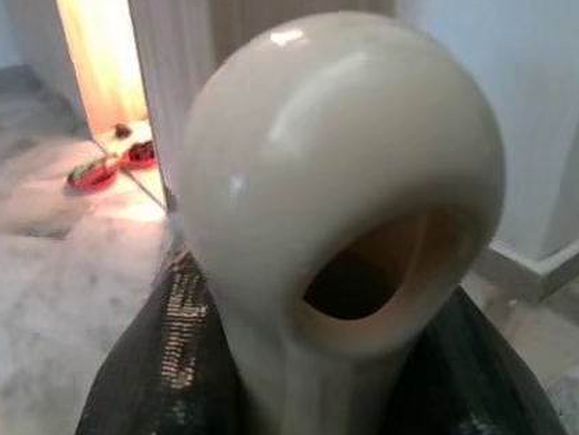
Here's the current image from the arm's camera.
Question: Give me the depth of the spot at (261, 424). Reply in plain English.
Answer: The estimated depth of the spot at (261, 424) from the camera is 2.7 inches.

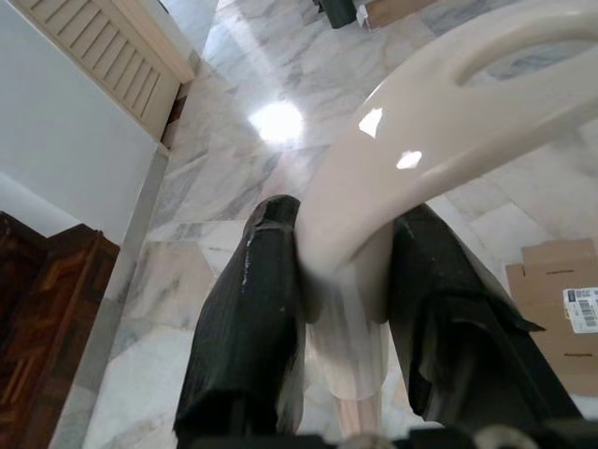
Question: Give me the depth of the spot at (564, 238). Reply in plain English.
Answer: The estimated depth of the spot at (564, 238) from the camera is 30.1 inches.

